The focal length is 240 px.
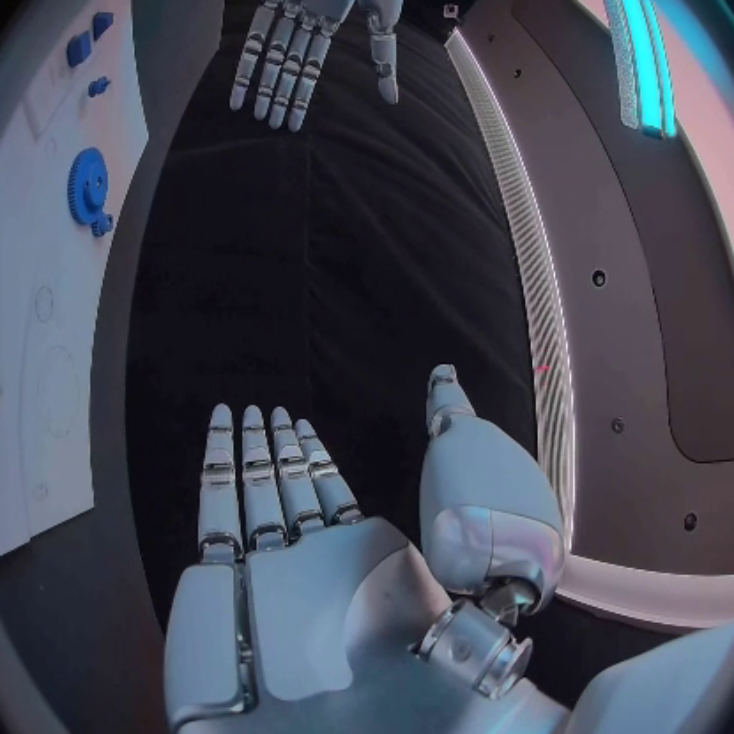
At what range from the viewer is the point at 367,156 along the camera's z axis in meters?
0.801

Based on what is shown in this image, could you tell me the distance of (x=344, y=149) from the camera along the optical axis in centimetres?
75.5

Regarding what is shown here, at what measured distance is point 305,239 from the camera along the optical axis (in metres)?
0.630

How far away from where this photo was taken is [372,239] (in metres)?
0.742

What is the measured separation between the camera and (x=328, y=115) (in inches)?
29.49

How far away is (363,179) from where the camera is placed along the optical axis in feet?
2.527

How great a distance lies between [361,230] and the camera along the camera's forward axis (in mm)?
727

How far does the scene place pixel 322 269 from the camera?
64.2cm

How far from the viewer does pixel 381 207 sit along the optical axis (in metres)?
0.784
